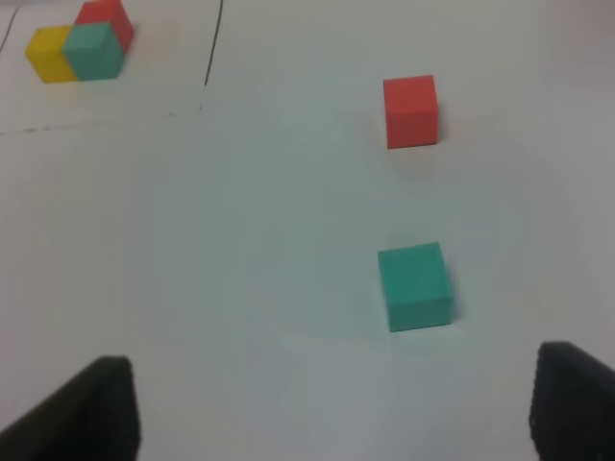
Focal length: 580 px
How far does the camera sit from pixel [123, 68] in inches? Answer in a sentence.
That's 24.3 inches.
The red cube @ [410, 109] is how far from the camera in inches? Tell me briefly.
Maybe 17.8 inches.
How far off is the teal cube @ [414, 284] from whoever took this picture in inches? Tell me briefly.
Close to 14.4 inches.
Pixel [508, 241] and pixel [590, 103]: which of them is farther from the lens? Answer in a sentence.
The farther one is pixel [590, 103].
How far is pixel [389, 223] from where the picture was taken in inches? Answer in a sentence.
Its depth is about 17.3 inches.
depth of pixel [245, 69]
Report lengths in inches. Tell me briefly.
Somewhere near 23.0 inches.
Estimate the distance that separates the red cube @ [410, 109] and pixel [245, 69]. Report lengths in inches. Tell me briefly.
~8.1 inches
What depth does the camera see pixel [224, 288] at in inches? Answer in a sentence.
The depth is 16.8 inches.
